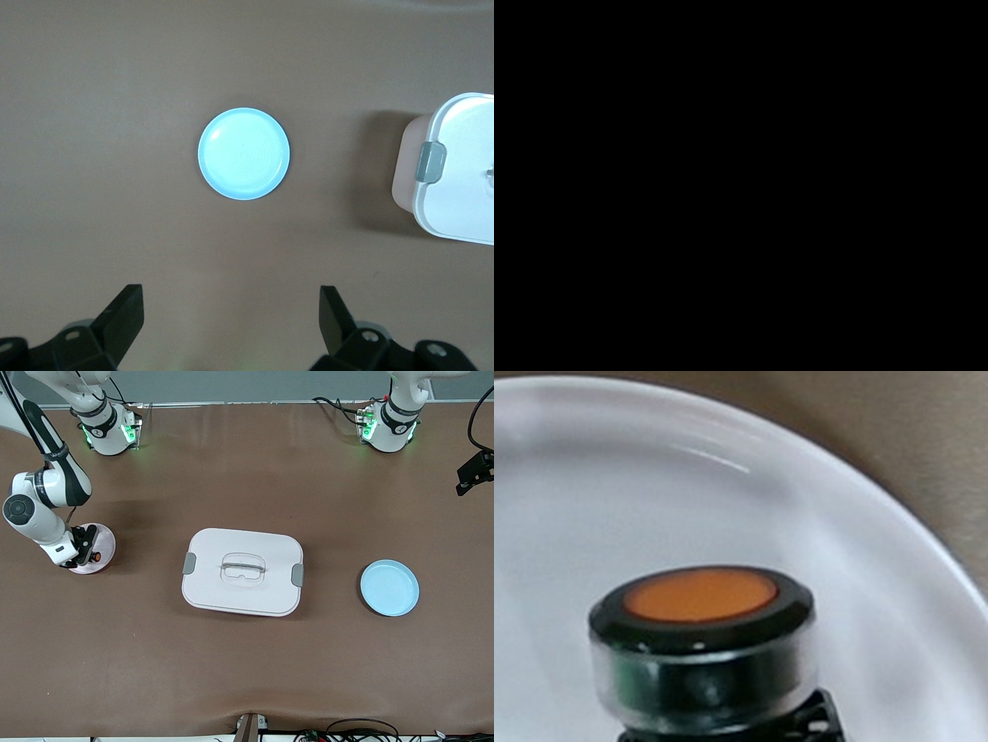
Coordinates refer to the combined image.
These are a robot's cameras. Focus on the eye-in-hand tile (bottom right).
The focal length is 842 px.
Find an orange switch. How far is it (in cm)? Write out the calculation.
Position in the image: (701, 671)
Edge pixels: (592, 651), (811, 651)
Span in pixels = 811 - 592 = 219 px
Physical span ≈ 3.3 cm
Depth = focal length · physical span / span in pixels = 842 · 3.3 / 219 = 12.7 cm
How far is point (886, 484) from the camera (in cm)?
16.6
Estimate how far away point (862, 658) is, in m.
0.168
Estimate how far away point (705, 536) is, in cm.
16.5
